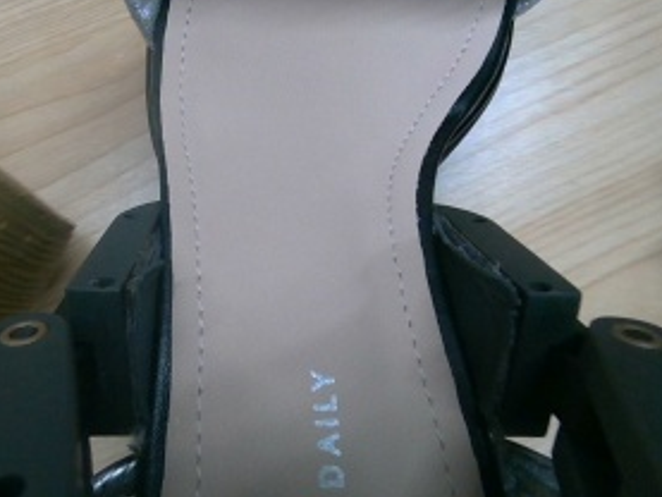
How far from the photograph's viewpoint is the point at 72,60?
0.493 feet

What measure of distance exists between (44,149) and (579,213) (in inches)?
6.21

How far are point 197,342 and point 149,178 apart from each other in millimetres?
78

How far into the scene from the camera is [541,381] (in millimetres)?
81

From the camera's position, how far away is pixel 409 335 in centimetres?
8.6

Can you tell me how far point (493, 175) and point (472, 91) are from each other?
0.06 m

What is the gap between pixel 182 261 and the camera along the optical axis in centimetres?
8.8

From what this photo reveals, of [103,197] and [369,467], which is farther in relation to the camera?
[103,197]

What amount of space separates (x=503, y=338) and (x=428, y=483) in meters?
0.02

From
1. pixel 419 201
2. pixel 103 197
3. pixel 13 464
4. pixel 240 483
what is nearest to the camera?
pixel 13 464

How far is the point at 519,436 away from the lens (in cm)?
8.3

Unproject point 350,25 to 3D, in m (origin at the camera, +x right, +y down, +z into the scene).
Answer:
(0.004, -0.044, 0.104)

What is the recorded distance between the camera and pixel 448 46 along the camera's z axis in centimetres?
10.6

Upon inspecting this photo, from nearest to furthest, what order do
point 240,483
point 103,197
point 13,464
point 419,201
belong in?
point 13,464
point 240,483
point 419,201
point 103,197

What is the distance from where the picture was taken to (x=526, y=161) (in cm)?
16.2

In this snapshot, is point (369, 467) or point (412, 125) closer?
point (369, 467)

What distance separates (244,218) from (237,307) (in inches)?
0.63

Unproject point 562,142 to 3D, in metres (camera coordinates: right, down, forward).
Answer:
(0.069, -0.032, 0.165)

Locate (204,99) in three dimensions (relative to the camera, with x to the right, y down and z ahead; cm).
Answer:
(-2.4, -2.9, 9.7)

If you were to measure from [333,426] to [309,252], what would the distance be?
0.095 ft

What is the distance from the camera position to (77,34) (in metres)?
0.15

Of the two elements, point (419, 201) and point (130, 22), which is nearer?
point (419, 201)

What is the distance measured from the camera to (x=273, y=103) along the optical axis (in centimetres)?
9.8
